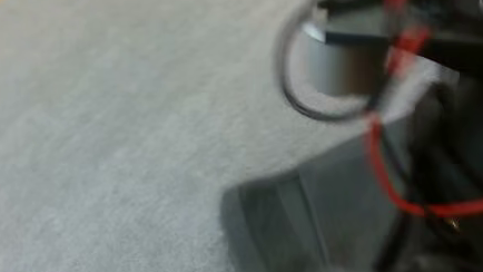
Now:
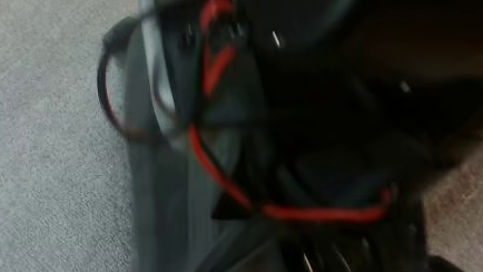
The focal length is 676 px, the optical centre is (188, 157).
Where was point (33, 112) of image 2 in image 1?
[115, 159]
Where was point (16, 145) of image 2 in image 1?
[99, 190]
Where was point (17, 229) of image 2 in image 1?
[100, 267]
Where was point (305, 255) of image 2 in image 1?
moved
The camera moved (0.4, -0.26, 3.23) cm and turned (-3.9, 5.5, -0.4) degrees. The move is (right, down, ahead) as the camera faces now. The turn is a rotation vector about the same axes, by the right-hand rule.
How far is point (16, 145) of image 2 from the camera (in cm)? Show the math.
In image 1: (99, 190)
Lens distortion: small
Without the rotation = (99, 190) rotated by (3.9, -5.5, 0.4) degrees = (32, 143)
Shift in x = 32 − 16 = 16 px
Pixels from centre = 32 − 188 = -156 px
Depth = (focal length × move right − pixels from centre × move ahead) ÷ shift = (676 × 0.4 − (-156) × 3.23) ÷ 16 = (270.4 − (-503.88)) ÷ 16 = 774.28 ÷ 16 = 48.4 cm
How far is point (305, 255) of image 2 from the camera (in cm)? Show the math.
In image 1: it moved, so can't triangulate
Depth by eye ≈ 24.9 cm
